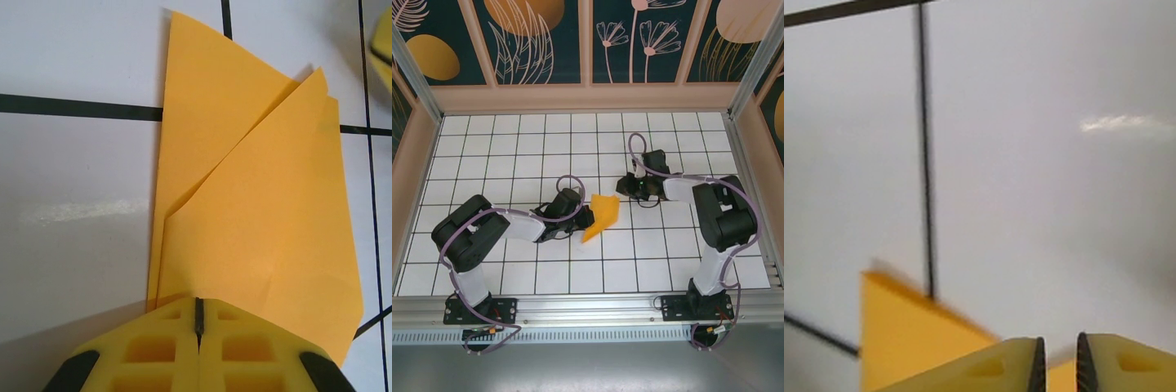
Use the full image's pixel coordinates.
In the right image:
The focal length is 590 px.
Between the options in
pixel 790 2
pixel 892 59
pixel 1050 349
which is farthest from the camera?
pixel 790 2

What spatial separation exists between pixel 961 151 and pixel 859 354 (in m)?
0.079

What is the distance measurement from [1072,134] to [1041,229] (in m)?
0.022

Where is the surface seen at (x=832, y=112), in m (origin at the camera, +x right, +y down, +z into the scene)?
(-0.042, -0.024, 0.176)

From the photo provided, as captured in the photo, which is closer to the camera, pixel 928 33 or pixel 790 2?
pixel 928 33

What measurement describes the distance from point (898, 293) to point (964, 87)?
0.060 meters

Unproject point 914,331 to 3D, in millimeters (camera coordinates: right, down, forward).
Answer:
(-16, 35, 159)

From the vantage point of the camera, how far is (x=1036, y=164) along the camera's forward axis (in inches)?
4.79

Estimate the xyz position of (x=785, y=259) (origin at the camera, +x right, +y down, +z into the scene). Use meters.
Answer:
(-0.066, 0.021, 0.212)

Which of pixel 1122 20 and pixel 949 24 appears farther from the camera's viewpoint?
pixel 949 24

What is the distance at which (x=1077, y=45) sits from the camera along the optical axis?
0.109 m

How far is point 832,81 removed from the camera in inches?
6.88

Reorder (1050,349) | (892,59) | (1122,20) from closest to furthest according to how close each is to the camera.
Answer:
(1122,20)
(1050,349)
(892,59)

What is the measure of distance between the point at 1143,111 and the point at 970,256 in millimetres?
58

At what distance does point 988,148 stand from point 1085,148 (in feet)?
0.088

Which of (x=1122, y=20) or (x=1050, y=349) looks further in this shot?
(x=1050, y=349)

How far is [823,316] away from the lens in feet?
0.646

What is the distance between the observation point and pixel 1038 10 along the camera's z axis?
0.378 feet

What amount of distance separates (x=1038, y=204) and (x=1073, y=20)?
0.038 metres

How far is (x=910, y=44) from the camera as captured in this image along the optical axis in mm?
146

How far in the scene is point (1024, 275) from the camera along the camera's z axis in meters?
0.129

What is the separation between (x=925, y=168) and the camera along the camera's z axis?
0.149 m

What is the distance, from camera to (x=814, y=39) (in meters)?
0.178
